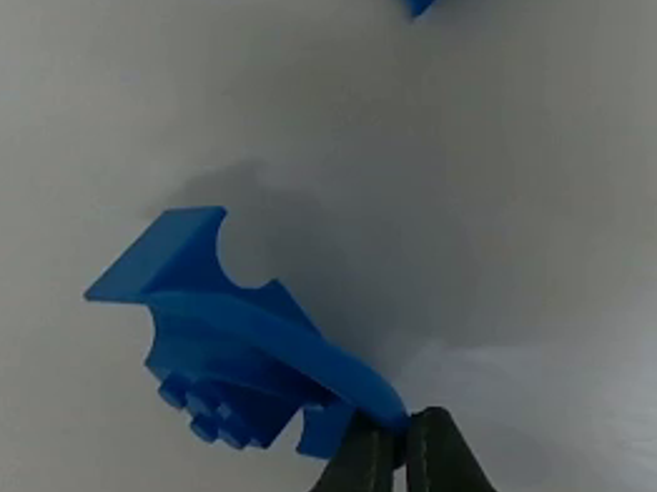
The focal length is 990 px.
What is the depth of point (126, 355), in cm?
17.5
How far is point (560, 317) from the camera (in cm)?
15.8
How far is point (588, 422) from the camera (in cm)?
16.5
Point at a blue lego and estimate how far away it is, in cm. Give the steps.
Position in the image: (241, 360)
Endpoints: (187, 410), (299, 306)
Size in the image = √((299 - 187)² + (410 - 306)²) = 153 px
Actual size ≈ 2.2 cm
Distance = focal length × actual size / size in the image = 990 × 2.2 / 153 = 14.2 cm
